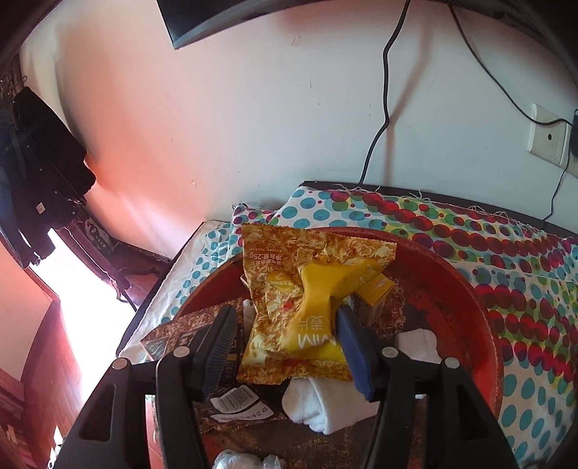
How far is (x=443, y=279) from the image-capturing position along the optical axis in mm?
176

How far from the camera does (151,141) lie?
47.9cm

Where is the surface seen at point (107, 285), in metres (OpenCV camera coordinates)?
(-1.375, 0.283, 1.298)

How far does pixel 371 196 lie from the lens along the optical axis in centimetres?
31.5

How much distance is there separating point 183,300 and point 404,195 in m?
0.492

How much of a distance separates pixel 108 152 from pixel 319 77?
829 millimetres

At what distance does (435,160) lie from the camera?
263mm

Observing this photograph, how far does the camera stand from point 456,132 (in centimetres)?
21.3

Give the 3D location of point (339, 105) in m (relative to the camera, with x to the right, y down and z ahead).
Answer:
(0.080, -0.211, 0.272)

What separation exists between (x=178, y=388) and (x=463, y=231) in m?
0.340

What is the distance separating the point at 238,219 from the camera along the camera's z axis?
437 mm

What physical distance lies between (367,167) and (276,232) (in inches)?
9.28

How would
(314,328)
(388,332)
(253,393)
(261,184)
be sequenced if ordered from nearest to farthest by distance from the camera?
(314,328) < (253,393) < (388,332) < (261,184)

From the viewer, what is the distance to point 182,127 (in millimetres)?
411

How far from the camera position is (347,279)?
0.446 ft

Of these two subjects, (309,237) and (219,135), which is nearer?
(309,237)

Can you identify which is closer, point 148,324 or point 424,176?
point 424,176

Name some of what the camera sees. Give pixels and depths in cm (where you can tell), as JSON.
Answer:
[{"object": "brown packet", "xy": [180, 336], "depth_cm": 16.4}, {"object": "monitor", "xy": [223, 18]}, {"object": "round red tray", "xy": [452, 274], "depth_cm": 16.5}, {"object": "yellow snack packet", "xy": [307, 310], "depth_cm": 12.4}, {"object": "white rolled cloth", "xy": [321, 403], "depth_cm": 11.9}, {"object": "small yellow box", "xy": [376, 289], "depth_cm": 16.6}]
